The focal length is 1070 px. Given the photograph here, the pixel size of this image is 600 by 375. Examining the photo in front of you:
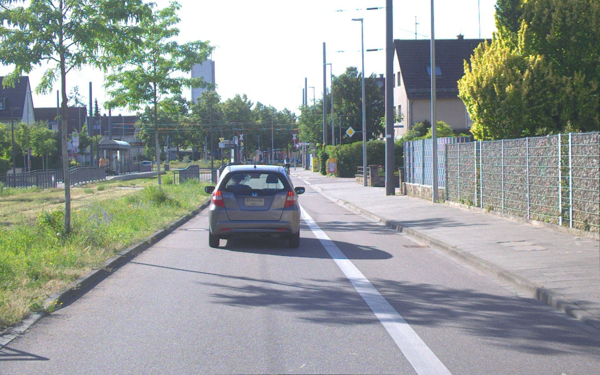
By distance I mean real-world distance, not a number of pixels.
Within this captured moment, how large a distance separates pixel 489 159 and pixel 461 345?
771 inches

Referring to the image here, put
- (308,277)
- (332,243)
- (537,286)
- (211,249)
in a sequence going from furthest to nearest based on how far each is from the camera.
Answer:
(332,243) > (211,249) > (308,277) > (537,286)

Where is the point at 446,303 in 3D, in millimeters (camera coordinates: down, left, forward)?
(1367, -1708, 12298)

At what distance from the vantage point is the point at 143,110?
34116 millimetres

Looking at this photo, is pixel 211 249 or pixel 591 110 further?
pixel 591 110

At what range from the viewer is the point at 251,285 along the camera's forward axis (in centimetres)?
1384

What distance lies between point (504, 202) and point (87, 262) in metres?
14.5

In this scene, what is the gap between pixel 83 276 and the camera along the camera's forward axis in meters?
13.4

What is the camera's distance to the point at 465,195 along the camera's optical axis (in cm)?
3236

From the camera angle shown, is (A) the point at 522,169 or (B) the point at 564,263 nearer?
(B) the point at 564,263

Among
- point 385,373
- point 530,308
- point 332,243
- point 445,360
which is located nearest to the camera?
point 385,373

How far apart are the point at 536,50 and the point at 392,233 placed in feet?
32.0

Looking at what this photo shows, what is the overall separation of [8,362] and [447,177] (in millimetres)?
26567

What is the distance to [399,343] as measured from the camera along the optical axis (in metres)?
9.58

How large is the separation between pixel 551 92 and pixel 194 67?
34.5 feet

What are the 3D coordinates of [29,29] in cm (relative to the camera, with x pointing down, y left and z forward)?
(-237, 415, 1657)

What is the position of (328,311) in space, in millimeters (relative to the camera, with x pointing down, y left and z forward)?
(1368, -331, 11545)

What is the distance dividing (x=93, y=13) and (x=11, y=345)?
9868mm

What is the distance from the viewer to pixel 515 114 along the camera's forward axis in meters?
30.7

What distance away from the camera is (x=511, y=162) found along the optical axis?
2608 centimetres

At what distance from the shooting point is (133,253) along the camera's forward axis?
17.5 m

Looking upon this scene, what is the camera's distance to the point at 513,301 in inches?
497

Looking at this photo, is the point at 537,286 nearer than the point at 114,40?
Yes
